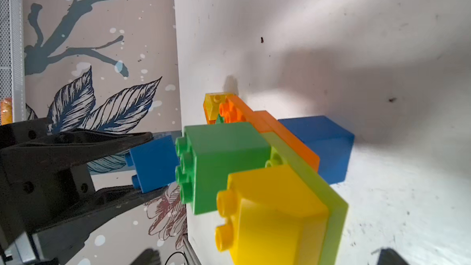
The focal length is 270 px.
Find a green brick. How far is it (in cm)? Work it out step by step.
Position in the image: (218, 149)
Endpoints: (179, 186), (250, 124)
Span in pixels = sqrt((250 - 179)^2 + (186 - 124)^2) = 94 px
Physical span ≈ 4.7 cm
Distance = focal length * physical span / span in pixels = 270 * 4.7 / 94 = 13.5 cm
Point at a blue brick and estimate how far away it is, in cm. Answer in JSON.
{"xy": [151, 157], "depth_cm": 17.9}
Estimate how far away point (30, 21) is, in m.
0.613
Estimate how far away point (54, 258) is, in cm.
17.7
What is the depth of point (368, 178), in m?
0.155
